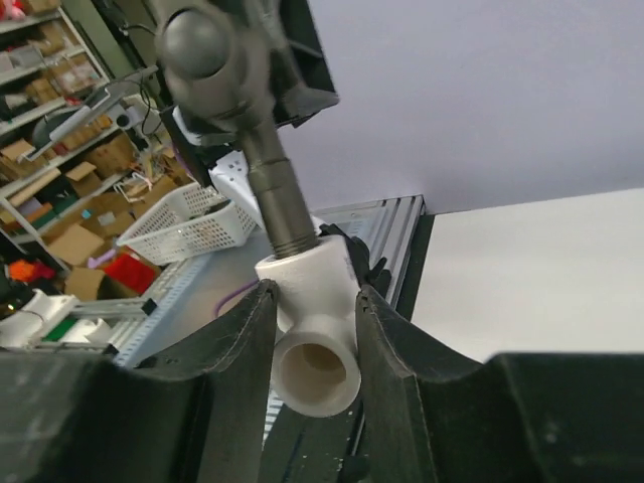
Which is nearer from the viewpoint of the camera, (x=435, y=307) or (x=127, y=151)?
(x=435, y=307)

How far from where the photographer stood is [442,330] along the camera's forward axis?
19.15 inches

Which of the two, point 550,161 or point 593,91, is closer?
point 593,91

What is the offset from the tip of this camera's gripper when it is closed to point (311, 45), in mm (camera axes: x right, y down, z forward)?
(-3, -114, 44)

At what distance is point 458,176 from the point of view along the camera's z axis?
699 millimetres

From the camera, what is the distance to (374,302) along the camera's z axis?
0.12 metres

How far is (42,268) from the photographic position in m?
3.03

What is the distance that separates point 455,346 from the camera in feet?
1.51

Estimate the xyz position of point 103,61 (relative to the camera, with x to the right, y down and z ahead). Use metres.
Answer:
(-2.067, -1.681, 3.660)

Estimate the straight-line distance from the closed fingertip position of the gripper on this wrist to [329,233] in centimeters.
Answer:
33.1

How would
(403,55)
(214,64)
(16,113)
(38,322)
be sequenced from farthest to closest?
(16,113)
(38,322)
(403,55)
(214,64)

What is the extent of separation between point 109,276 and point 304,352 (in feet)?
9.50

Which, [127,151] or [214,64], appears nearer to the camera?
[214,64]

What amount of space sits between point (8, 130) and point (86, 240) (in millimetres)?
1283

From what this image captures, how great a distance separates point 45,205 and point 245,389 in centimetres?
412.9

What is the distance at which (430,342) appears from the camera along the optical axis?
0.09 meters

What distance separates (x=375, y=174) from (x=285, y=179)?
2.064ft

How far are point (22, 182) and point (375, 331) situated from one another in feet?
13.73

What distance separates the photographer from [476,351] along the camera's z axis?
17.49 inches

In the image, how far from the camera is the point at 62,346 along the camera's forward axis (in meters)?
0.81

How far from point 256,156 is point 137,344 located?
2.292ft

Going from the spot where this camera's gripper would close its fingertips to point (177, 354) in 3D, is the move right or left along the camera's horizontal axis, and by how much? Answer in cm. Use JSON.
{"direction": "left", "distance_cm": 2.6}

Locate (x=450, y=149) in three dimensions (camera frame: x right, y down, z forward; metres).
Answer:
(0.217, -0.157, 0.672)

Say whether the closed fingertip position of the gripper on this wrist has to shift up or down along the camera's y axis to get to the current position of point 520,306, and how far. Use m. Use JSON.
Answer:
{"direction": "down", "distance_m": 0.060}

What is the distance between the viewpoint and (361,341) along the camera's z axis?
13.0cm

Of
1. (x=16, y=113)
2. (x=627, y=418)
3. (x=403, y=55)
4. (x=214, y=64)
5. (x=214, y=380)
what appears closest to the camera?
(x=627, y=418)

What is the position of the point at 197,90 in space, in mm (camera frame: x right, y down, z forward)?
(-45, -54, 140)
